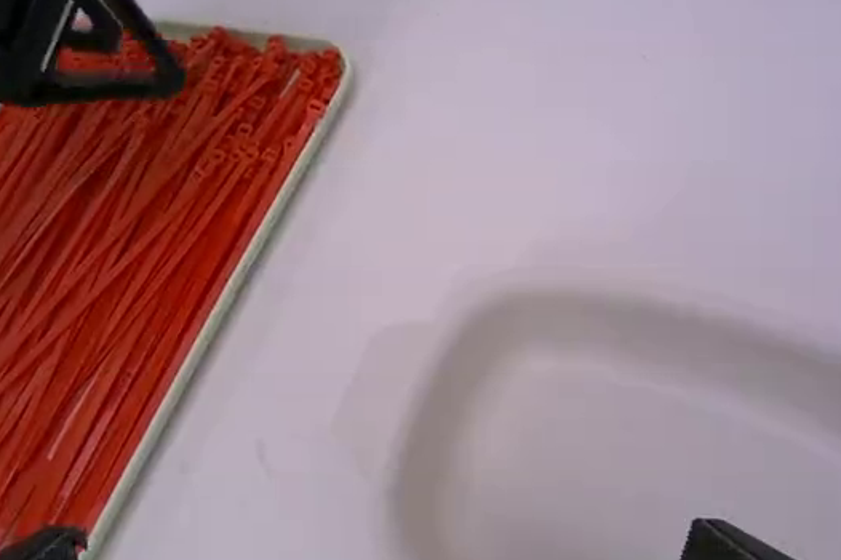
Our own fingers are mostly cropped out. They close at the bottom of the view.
Seen from the wrist camera, the shallow white dish at [619, 468] is offset from the fingertips by 95mm to the right.
The shallow white dish at [619, 468] has a depth from the camera of 252mm.
